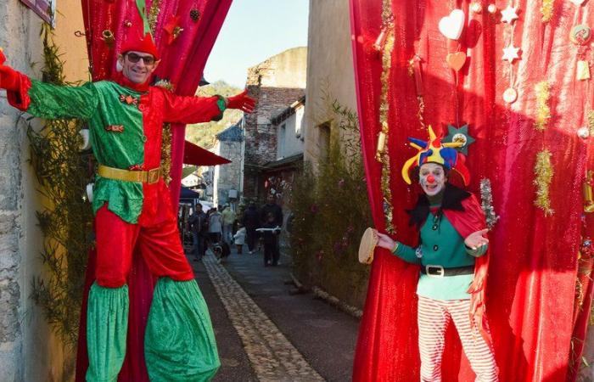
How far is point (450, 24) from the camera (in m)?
3.420
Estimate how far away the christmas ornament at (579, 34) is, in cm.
331.2
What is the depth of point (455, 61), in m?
3.445
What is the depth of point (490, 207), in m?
3.355
